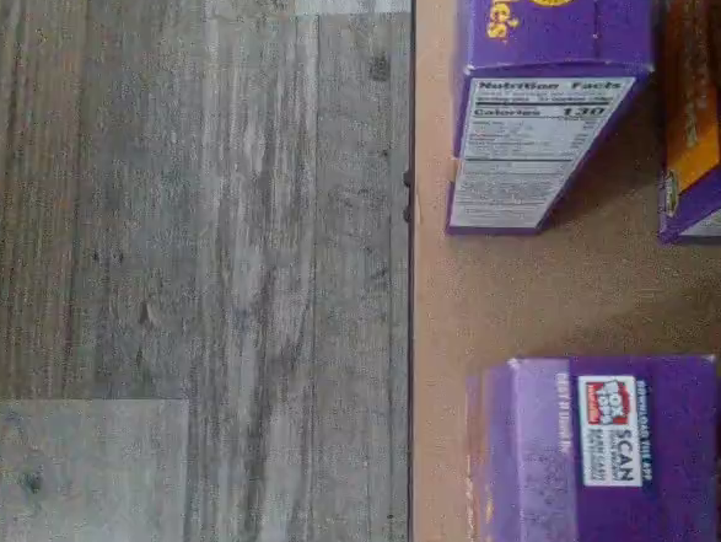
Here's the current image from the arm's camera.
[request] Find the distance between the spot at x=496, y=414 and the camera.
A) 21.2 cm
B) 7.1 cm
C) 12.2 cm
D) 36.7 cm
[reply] A)
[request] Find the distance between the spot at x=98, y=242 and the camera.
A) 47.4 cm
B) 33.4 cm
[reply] A)
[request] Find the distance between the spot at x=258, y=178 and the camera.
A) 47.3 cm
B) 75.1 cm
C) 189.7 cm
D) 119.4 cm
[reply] A)
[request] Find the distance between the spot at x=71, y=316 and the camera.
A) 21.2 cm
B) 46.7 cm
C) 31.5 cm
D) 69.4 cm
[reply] B)
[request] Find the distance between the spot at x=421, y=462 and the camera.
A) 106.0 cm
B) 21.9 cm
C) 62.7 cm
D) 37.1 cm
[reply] D)
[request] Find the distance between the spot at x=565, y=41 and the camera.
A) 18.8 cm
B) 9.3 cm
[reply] A)
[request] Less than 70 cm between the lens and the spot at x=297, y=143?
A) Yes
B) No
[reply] A)
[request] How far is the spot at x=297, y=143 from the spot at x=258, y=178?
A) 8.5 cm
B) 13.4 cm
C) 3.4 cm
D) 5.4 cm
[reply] C)
